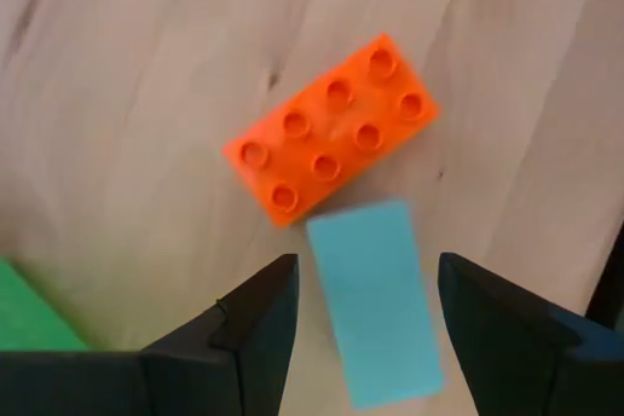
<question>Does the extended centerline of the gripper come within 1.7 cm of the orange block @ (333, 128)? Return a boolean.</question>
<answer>False</answer>
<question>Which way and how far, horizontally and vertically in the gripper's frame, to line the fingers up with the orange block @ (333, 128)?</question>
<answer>Left by 0.9 cm and up by 3.6 cm.</answer>
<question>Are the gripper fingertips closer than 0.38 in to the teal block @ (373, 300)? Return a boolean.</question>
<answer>False</answer>
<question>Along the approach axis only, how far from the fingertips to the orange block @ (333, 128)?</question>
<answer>2.3 cm.</answer>
